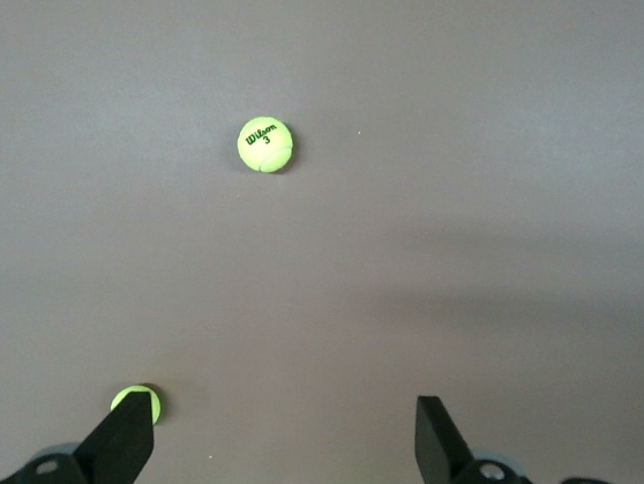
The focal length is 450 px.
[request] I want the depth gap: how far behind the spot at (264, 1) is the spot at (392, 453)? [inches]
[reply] Something like 3.6 in.
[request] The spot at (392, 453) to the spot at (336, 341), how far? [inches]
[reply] About 7.8 in apart.
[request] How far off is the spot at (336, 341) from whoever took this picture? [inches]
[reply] The depth is 25.4 in.
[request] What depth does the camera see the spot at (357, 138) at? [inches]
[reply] It's roughly 23.7 in from the lens.
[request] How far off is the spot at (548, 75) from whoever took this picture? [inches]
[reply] 23.0 in, roughly.
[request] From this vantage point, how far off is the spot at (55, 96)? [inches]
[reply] The depth is 23.6 in.
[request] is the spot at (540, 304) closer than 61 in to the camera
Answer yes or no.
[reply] yes
